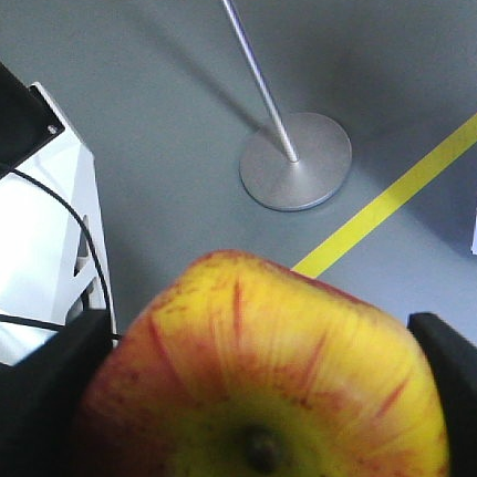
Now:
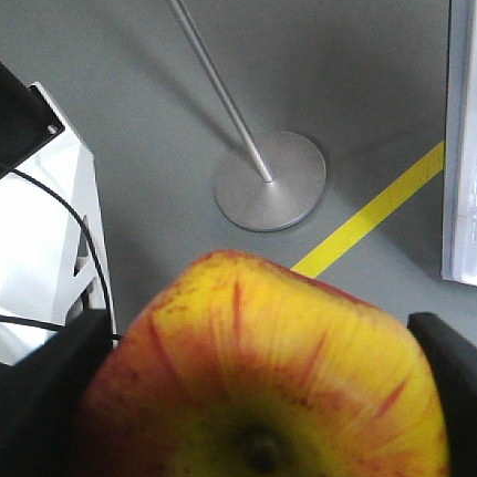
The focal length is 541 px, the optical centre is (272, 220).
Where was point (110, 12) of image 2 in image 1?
out of view
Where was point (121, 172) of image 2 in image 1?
[144, 153]
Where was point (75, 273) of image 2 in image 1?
moved
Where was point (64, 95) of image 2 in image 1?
[85, 80]
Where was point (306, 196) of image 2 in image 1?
[331, 176]
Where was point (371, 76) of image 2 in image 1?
[395, 59]
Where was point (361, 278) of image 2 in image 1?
[389, 255]
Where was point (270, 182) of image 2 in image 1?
[295, 161]
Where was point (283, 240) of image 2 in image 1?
[310, 219]
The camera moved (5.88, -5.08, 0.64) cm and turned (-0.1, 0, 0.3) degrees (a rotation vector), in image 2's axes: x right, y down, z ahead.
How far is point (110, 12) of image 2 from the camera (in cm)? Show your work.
Match in image 1: out of view, so can't triangulate
Estimated depth ≈ 178.8 cm
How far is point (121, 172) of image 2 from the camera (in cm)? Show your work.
Match in image 1: (144, 153)
Lens distortion: small
Corrected for the turn = (144, 153) rotated by (0.1, 0, -0.3) degrees = (144, 153)
Parallax in x = 144 - 121 = 23 px
Pixels from centre = 144 - 272 = -128 px
Depth = (focal length * move right - pixels from centre * move ahead) / parallax = (541 * 5.88 - (-128) * 0.64) / 23 = (3181.08 - (-81.92)) / 23 = 3263 / 23 = 141.9 cm
